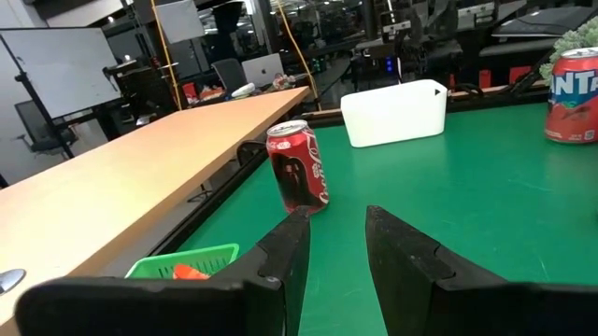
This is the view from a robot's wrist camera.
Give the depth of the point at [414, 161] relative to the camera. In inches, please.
~19.6 inches
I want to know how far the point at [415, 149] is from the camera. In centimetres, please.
~53.5 centimetres
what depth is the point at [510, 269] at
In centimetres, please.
~26.8 centimetres
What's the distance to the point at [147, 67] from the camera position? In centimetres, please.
~251.8 centimetres
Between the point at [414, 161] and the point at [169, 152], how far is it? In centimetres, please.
~65.7 centimetres
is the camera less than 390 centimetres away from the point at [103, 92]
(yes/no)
yes
